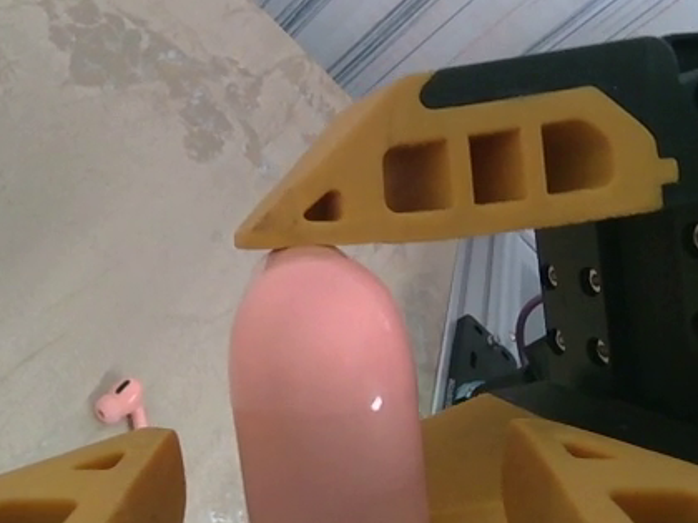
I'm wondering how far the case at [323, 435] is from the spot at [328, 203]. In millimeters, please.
roughly 44 millimeters
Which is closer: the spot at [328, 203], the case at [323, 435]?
the case at [323, 435]
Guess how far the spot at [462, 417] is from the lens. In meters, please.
roughly 0.141 meters
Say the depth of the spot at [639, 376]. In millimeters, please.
roughly 137 millimeters
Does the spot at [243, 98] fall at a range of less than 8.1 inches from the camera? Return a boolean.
false
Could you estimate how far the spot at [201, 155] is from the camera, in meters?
roughly 0.424 meters
